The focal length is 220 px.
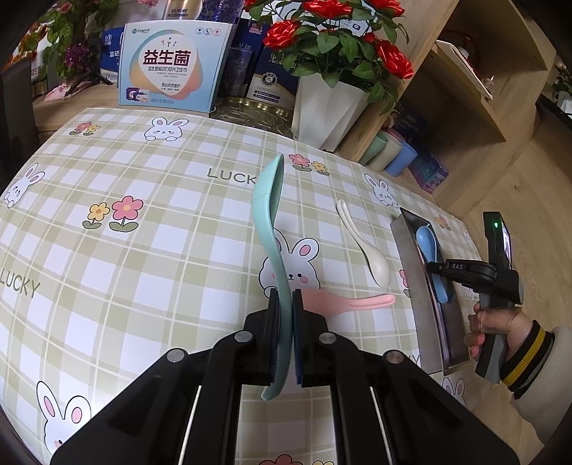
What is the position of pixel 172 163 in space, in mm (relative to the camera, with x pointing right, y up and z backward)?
(-162, 107, -276)

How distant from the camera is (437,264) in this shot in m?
0.266

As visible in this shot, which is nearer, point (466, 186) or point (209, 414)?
point (209, 414)

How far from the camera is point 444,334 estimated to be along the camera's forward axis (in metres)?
0.229

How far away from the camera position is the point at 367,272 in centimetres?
28.3

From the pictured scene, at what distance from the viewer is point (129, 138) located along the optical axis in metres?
0.276

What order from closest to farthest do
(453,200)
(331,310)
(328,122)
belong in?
(331,310)
(328,122)
(453,200)

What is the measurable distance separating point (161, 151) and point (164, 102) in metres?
0.253

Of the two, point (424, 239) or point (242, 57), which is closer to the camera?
point (424, 239)

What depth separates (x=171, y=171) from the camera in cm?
26.7

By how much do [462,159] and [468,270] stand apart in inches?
23.07

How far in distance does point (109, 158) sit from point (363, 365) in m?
0.378

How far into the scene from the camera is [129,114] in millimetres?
316

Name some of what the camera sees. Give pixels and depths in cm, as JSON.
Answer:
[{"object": "green spoon", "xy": [268, 214], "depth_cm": 10.3}]

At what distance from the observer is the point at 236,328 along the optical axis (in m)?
0.184

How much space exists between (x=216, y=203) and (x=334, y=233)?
0.544ft

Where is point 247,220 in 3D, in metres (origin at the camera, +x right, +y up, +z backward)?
(-0.045, 0.021, -0.263)

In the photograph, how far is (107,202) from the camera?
202 mm
